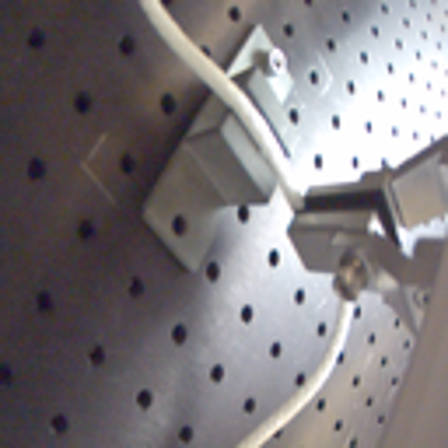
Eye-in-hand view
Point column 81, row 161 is 0 cm above the table.
